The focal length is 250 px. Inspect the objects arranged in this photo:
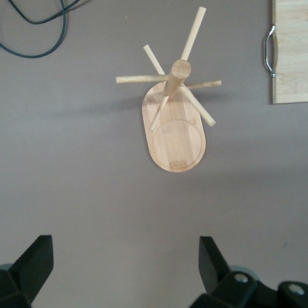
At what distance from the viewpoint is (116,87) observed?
59.5 cm

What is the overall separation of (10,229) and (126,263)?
1.034ft

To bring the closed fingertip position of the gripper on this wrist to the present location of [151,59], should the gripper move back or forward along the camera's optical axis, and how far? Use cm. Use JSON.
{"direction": "forward", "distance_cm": 28.7}

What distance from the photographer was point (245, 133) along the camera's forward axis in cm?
61.5

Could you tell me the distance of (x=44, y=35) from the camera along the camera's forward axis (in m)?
0.577

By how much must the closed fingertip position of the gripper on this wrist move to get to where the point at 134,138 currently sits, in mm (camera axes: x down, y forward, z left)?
(-102, 446, 30)

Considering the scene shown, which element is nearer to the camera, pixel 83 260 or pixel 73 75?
pixel 73 75

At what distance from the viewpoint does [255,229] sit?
640mm

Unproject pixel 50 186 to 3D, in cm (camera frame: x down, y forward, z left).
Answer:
(8.2, 61.4, 26.2)

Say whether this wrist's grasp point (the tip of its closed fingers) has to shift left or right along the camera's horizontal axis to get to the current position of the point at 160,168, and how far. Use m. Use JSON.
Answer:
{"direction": "right", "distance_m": 0.035}

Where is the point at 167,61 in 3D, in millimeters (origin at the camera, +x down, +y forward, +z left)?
(-220, 593, -32)

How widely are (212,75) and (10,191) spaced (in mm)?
576

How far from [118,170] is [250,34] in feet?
1.472

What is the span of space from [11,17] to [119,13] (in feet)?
0.834

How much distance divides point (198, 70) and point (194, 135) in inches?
6.11

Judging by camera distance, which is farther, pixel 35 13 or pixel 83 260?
pixel 83 260

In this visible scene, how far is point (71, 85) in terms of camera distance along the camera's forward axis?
0.591 metres

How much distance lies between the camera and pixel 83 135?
604 mm

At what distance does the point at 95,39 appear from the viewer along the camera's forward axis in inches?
22.94

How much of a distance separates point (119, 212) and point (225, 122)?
13.56 inches

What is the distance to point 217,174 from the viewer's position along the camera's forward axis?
62.3cm

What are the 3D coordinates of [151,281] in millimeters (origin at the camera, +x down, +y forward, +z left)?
(335, 647, 6)

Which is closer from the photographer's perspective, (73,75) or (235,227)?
(73,75)

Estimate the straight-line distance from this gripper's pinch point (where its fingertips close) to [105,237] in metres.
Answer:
0.504

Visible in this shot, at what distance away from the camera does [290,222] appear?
0.640m
